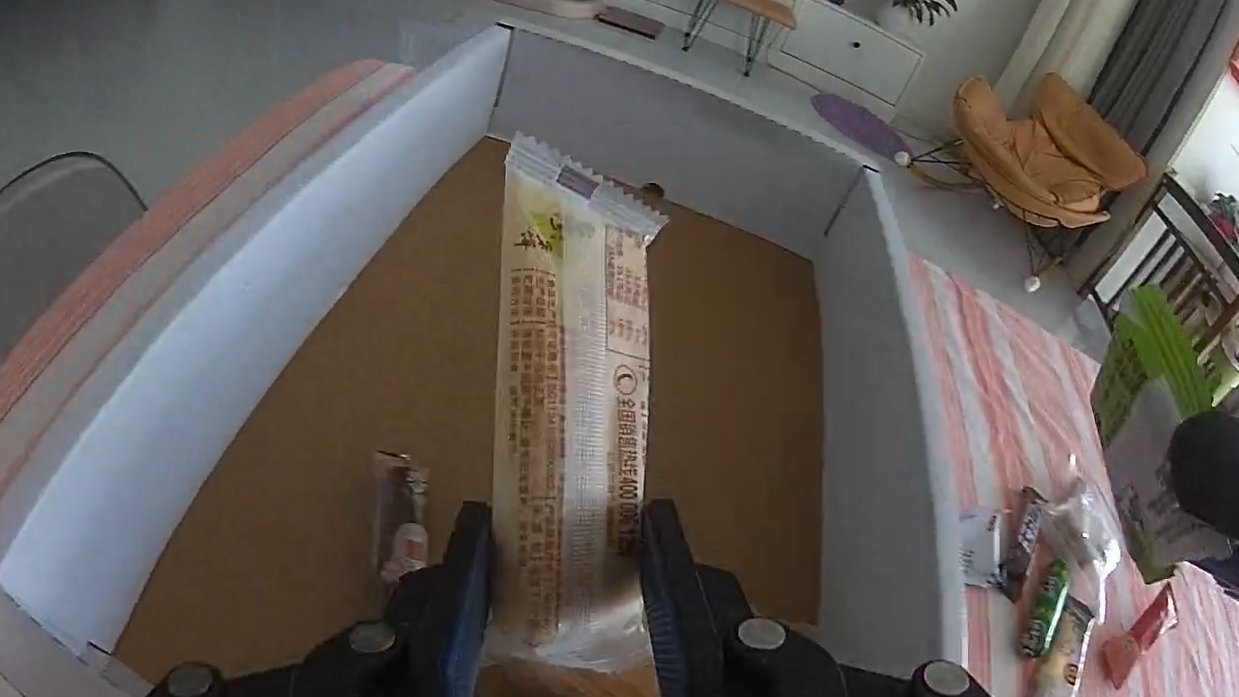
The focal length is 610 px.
Compare the depth of the long cracker sleeve and the white box; which is closer to the camera?
1. the long cracker sleeve 2. the white box
Answer: 1
Width of the long cracker sleeve please.
1. 3.0 cm 2. 6.4 cm
Answer: 1
Estimate depth: the small brown bar.
1. 54.0 cm 2. 24.9 cm 3. 254.4 cm 4. 117.2 cm
Answer: 2
